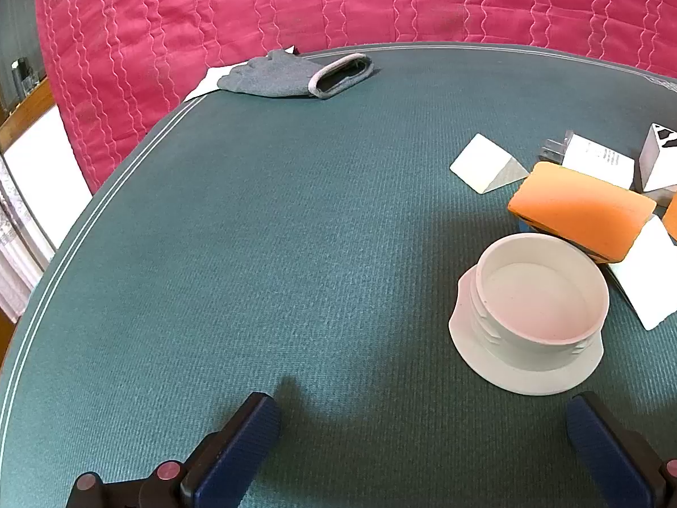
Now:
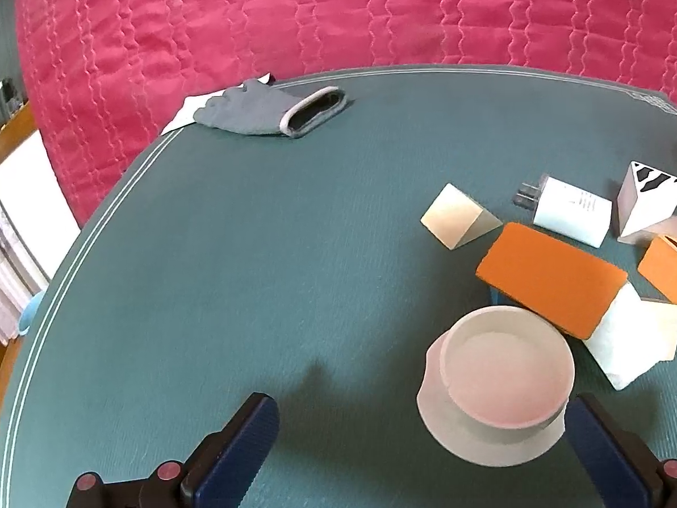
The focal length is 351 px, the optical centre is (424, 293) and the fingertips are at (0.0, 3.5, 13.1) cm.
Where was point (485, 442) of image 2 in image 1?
[519, 368]
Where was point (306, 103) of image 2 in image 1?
[334, 67]
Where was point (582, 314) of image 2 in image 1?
[614, 238]
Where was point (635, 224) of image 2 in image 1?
[657, 182]
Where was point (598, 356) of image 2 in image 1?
[629, 290]
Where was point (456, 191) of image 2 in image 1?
[485, 140]
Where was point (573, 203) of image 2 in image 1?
[598, 157]
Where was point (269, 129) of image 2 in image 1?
[296, 90]
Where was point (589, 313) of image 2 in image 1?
[621, 238]
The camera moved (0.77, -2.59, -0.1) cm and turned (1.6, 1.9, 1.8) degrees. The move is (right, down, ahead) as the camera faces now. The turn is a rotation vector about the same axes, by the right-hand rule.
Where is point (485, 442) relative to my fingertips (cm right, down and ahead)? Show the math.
In image 1: (519, 368)
Lens distortion: too large to triangulate
Depth by eye ≈ 11.6 cm
Right of the camera ≈ 2.2 cm
Down from the camera ≈ 5.3 cm
From the fingertips = (right, down, depth) - fingertips = (2.2, 5.3, 11.6) - (0.0, 3.5, 13.1) = (2.2, 1.8, -1.5) cm
Would the fingertips close on that exact spot? maybe
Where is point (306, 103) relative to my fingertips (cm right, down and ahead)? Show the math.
In image 1: (334, 67)
Lens distortion: too large to triangulate
Depth by eye ≈ 26.0 cm
Right of the camera ≈ -10.2 cm
Down from the camera ≈ -16.5 cm
From the fingertips = (right, down, depth) - fingertips = (-10.2, -16.5, 26.0) - (0.0, 3.5, 13.1) = (-10.2, -20.0, 12.9) cm
Would the fingertips close on that exact spot? no
